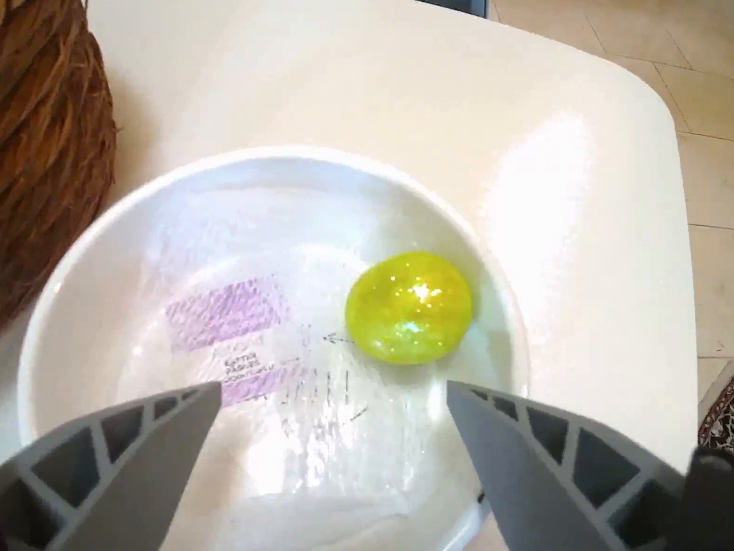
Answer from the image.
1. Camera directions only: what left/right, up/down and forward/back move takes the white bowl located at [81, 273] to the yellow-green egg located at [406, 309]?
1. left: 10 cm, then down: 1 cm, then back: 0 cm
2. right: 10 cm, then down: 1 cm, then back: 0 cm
2
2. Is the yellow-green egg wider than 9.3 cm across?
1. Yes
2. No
2
